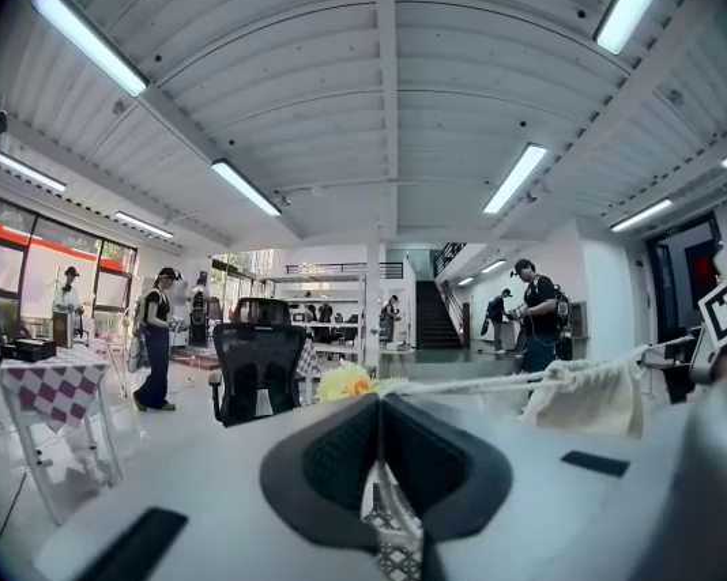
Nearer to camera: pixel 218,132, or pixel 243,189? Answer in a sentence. Pixel 218,132 is nearer.
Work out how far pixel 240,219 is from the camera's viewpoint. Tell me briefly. 344 cm.
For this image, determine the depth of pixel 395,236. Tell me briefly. Around 383 cm.
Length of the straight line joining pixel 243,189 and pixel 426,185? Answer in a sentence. The distance is about 232 cm.
